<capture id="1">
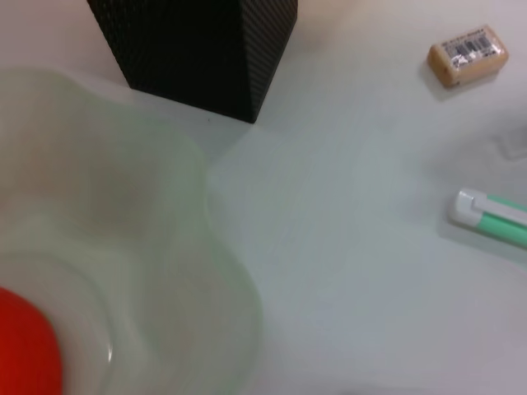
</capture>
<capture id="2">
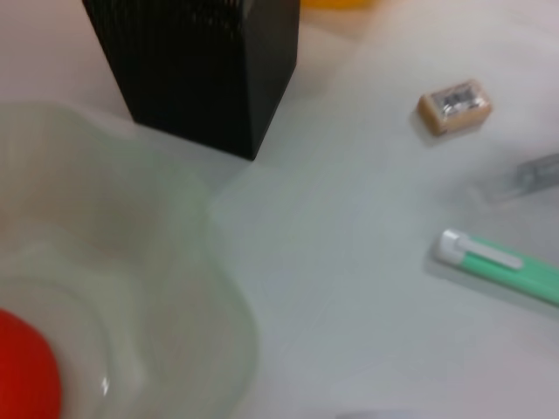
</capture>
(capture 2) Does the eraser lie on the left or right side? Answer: right
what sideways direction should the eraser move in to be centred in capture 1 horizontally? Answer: left
